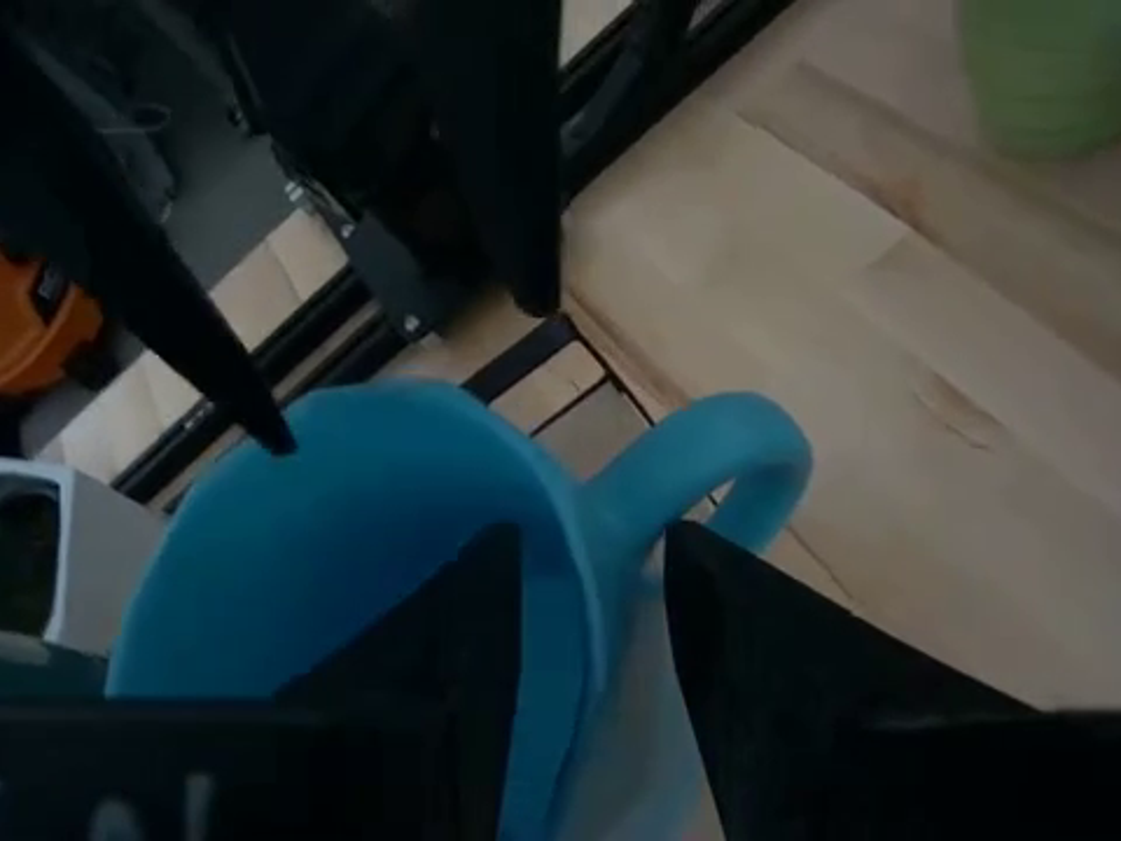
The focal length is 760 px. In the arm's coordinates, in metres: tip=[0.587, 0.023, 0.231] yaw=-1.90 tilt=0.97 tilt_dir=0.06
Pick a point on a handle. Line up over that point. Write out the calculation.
Handle: pixel (743, 456)
Spot straight below the gripper: (607, 559)
Gap right in the image ≈ 0.020 m
Gap up in the image ≈ 0.016 m
Image right, in the arm's axes = (cos(yaw), sin(yaw)) = (cos(-1.90), sin(-1.90)) = (-0.323, -0.946)
Image up, in the arm's axes = (-sin(yaw), cos(yaw)) = (0.946, -0.323)
Move = gap right × image right + gap up × image up = 0.020 × (-0.323, -0.946) + 0.016 × (0.946, -0.323) = (0.009, -0.024) m
Goal = tip + move = (0.587, 0.023) + (0.009, -0.024) = (0.596, -0.001) m
Distance to move = √(0.009² + (-0.024)²) = 0.026 m
Already lined up (within 0.02 m)? 0.026 ≥ 0.02, so no
